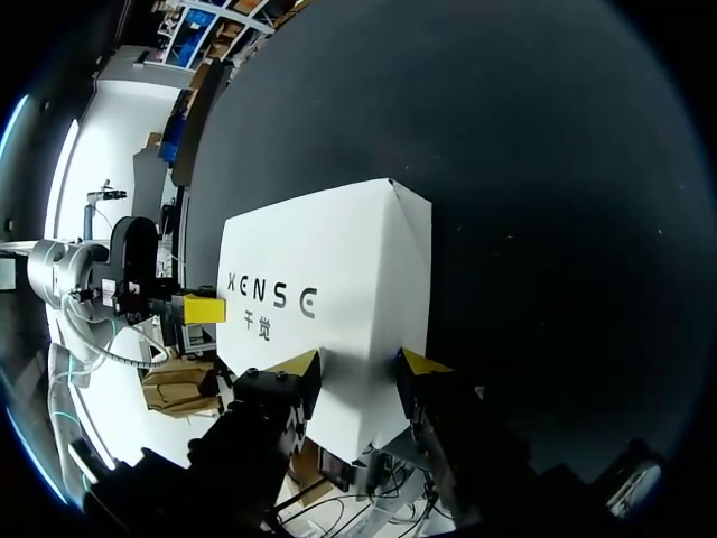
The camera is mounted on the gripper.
If I'm looking through this camera, how far away is the surface at 255,135, in centimeters?
Answer:
27.8
Distance from the box @ 325,280 to the surface at 364,414, in centimeters?
Answer:
6.7
Compute the depth of the box @ 325,280 in camera coordinates. Use centimeters.
Answer:
11.4
How far into the scene is the surface at 397,144, counting from the camera, in centimeters?
Answer:
14.0
How far is the surface at 418,271 from the surface at 397,144, in centimeters?
Answer:
8.8
Say the depth of the surface at 438,228. Use centimeters.
Answer:
12.5
